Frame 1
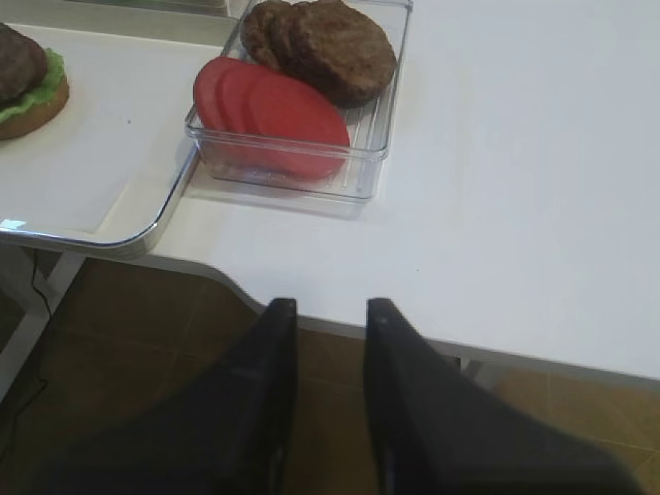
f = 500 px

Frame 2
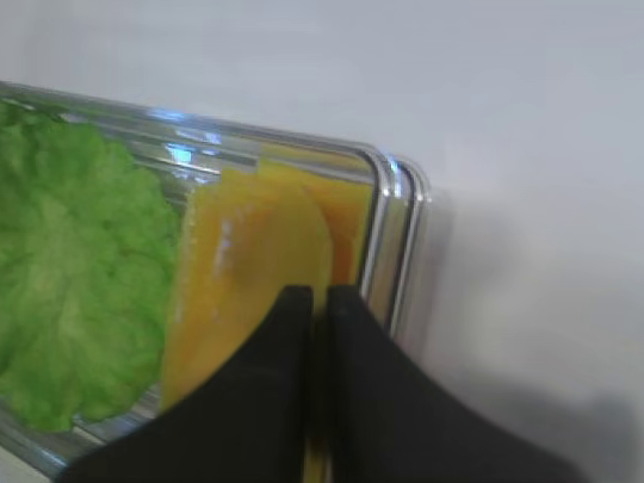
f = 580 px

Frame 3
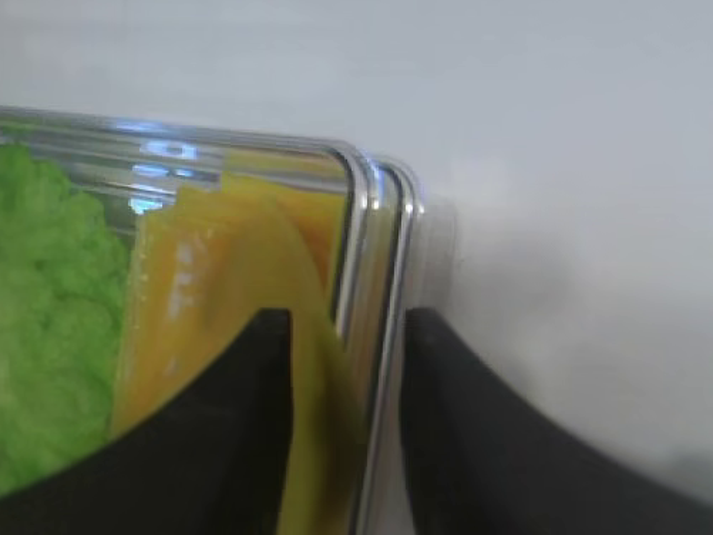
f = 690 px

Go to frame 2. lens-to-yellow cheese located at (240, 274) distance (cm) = 16.6
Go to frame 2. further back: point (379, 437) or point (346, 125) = point (346, 125)
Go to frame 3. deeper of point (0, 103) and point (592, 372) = point (0, 103)
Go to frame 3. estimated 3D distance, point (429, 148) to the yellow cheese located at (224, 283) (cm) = 6.9
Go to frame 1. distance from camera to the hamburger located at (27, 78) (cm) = 37.5
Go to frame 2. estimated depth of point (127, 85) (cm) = 26.2
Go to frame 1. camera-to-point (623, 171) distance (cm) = 37.1
